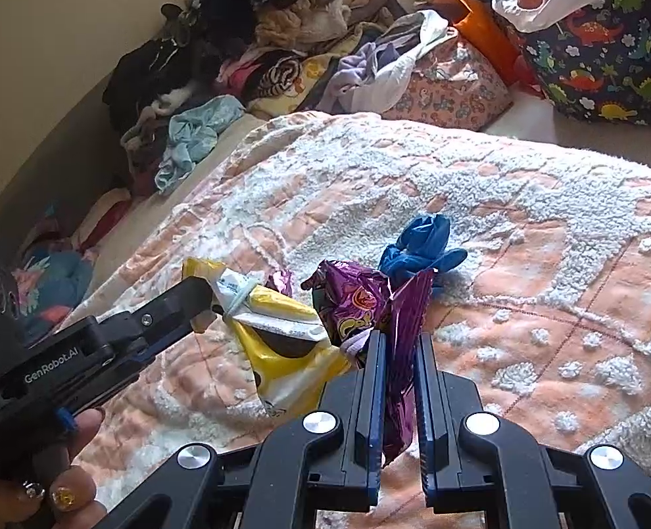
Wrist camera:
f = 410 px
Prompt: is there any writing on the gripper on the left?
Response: yes, it says genrobotics

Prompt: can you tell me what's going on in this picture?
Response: black grippers are reaching toward some crumpled wrappers and a bunched-up blue item on a quilted bedspread, with piles of clothes and fabric behind.

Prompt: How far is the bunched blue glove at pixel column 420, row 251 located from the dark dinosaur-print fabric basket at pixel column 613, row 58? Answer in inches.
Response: approx 35.9 inches

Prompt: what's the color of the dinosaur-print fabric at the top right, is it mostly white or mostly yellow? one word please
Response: dark

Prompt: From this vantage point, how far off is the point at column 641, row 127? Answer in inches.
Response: 31.8 inches.

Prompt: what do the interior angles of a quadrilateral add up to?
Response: they add up to 360 degrees.

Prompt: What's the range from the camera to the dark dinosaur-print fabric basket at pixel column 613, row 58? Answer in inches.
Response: Looks like 27.4 inches.

